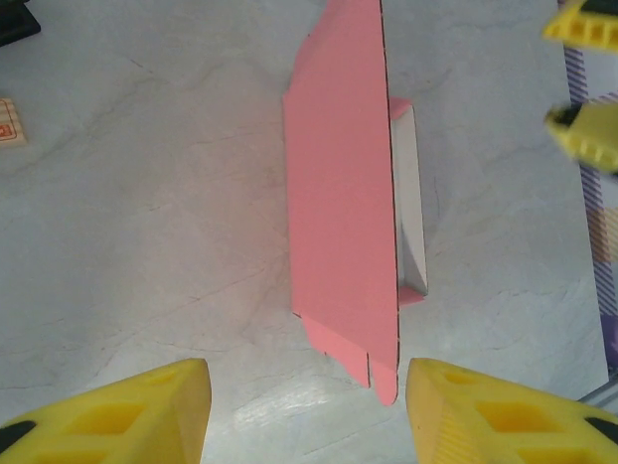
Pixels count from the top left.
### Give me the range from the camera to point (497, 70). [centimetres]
50.2 centimeters

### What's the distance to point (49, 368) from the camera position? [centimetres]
26.9 centimeters

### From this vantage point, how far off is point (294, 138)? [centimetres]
33.0 centimeters

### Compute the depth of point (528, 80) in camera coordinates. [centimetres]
53.0 centimeters

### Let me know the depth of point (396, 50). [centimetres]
42.7 centimeters

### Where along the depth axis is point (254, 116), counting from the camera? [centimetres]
34.7 centimeters

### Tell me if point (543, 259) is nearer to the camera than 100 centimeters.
Yep

